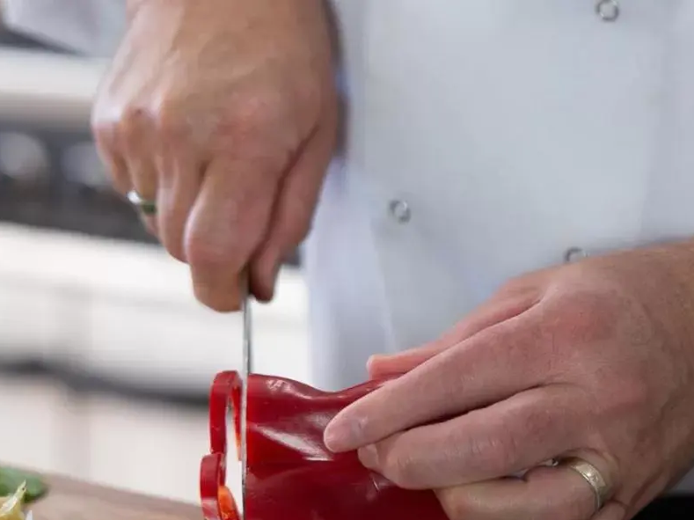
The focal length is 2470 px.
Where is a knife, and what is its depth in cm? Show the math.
Location: (244, 393)
Endpoints: (242, 516), (247, 272)
Apparent size = sqrt((247 - 242)^2 + (516 - 272)^2) = 244 px
Actual size ≈ 8.8 cm
Distance from the camera = focal length * actual size / apparent size = 2470 * 8.8 / 244 = 89.1 cm
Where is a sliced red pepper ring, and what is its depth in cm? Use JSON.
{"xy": [220, 507], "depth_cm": 84.1}
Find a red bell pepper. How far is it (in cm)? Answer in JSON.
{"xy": [329, 509], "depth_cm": 81.8}
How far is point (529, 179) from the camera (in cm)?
96.4
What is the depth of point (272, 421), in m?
0.827
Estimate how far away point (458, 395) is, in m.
0.798
